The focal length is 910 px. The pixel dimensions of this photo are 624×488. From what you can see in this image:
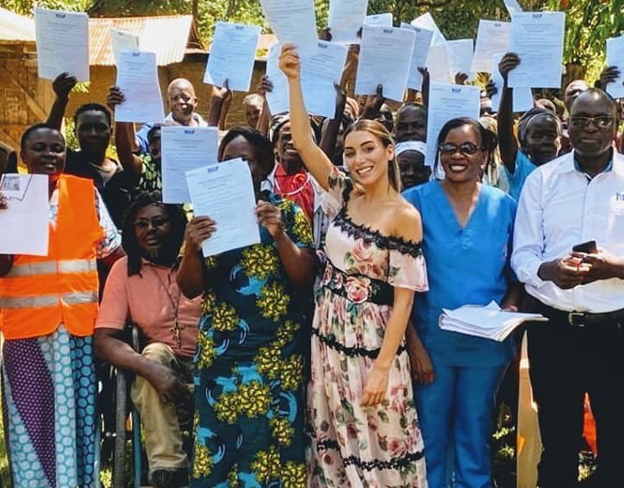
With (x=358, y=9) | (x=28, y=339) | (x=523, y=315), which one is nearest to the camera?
(x=523, y=315)

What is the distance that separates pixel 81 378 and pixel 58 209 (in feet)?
2.85

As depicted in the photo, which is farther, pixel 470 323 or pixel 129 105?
pixel 129 105

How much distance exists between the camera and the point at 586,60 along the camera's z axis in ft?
45.7

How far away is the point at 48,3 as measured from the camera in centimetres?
1798

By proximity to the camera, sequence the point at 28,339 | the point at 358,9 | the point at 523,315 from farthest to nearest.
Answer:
the point at 358,9
the point at 28,339
the point at 523,315

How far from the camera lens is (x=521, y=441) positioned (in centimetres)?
486

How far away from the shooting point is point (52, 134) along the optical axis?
4628mm

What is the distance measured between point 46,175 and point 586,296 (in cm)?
257

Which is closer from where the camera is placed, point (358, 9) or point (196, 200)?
point (196, 200)

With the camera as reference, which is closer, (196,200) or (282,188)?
(196,200)

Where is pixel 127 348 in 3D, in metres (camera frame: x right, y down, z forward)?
(-0.90, 0.51, 4.47)

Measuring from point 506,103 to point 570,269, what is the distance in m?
1.51

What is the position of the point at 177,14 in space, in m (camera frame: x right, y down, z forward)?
(-5.20, -8.93, 35.79)

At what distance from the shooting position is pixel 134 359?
14.5 feet

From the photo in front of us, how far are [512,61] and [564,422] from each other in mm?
2026

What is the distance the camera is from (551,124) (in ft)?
17.1

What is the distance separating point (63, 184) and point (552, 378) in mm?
2587

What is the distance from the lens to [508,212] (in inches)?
166

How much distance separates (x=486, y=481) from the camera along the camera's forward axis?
4.22 meters

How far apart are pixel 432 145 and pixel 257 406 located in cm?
154

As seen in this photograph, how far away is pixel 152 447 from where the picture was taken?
14.6 feet

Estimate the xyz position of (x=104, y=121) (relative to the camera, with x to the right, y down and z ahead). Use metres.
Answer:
(-1.19, -0.71, 5.32)
